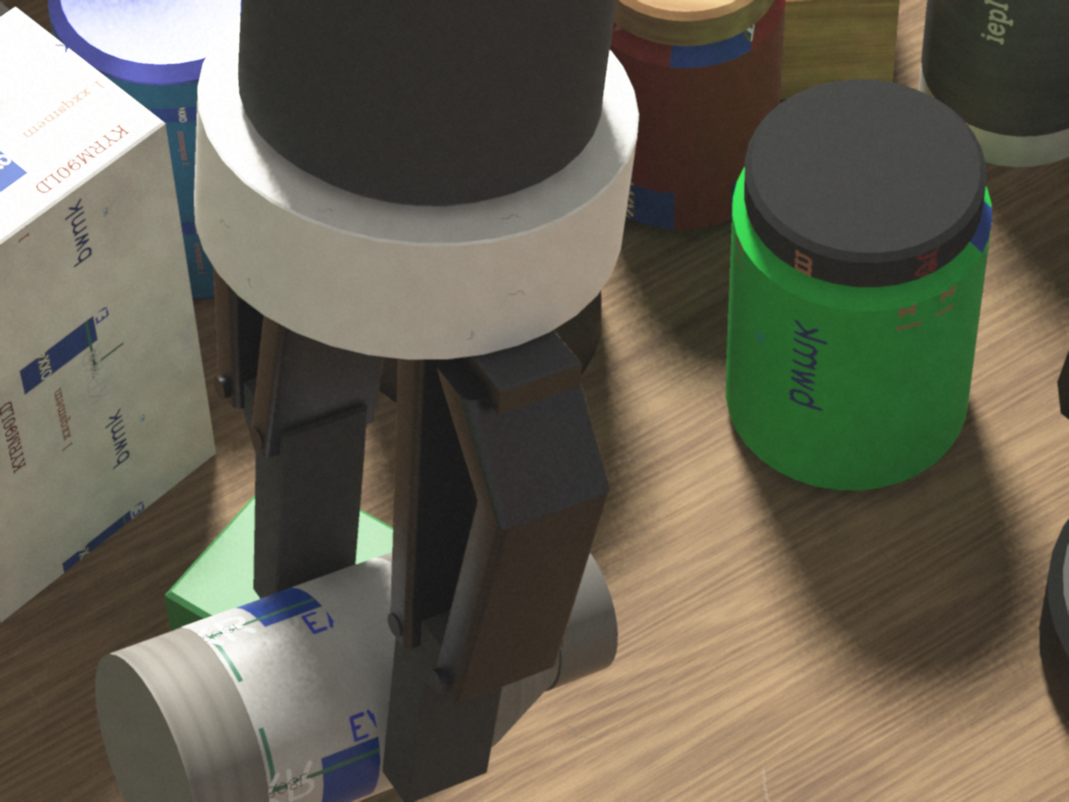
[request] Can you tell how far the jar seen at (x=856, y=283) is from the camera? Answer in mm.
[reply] Along the camera's viewing axis, the jar seen at (x=856, y=283) is 1002 mm out.
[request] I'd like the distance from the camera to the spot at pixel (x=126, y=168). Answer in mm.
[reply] The spot at pixel (x=126, y=168) sits 972 mm from the camera.
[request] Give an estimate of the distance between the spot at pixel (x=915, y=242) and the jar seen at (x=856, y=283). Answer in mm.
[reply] The distance separating the spot at pixel (x=915, y=242) and the jar seen at (x=856, y=283) is roughly 20 mm.
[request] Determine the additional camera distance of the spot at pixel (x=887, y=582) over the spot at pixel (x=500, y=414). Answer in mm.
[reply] The camera's distance to the spot at pixel (x=887, y=582) is greater than its distance to the spot at pixel (x=500, y=414) by 478 mm.
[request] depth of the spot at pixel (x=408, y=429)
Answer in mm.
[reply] Seen from the camera, the spot at pixel (x=408, y=429) lies at a depth of 604 mm.
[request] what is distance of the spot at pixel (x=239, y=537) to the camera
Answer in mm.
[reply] Seen from the camera, the spot at pixel (x=239, y=537) lies at a depth of 1011 mm.
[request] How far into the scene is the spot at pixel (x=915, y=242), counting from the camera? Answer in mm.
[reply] The camera sees the spot at pixel (x=915, y=242) at a depth of 996 mm.
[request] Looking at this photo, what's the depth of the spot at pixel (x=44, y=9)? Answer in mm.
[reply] The estimated depth of the spot at pixel (x=44, y=9) from the camera is 1211 mm.
